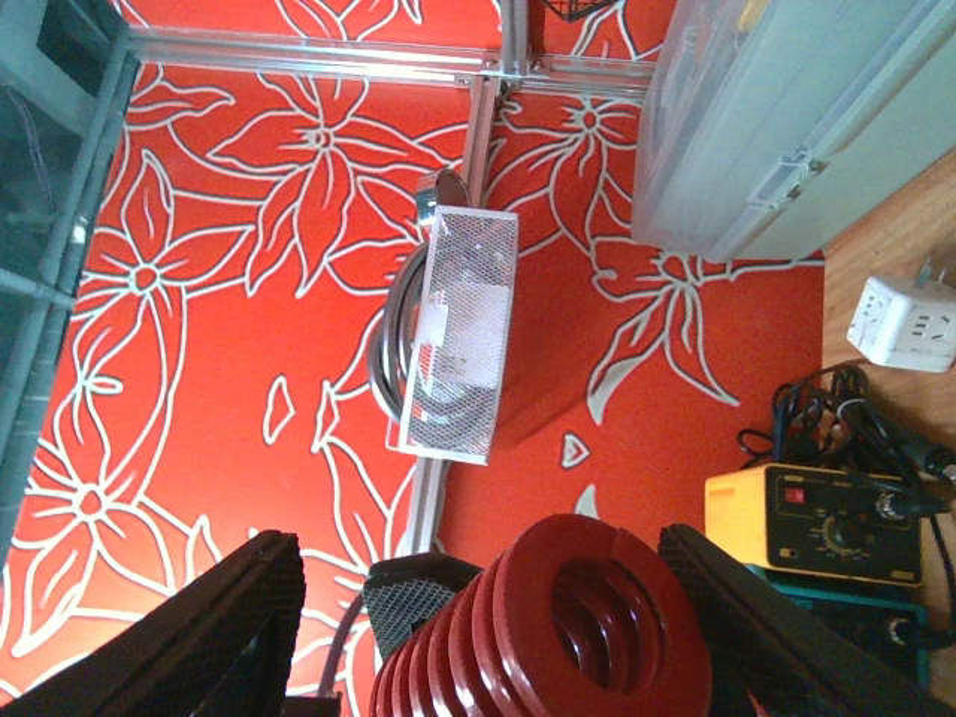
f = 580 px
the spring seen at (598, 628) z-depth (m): 0.08
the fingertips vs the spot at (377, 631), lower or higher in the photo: higher
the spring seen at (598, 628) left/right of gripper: right
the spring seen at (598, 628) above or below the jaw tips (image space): below
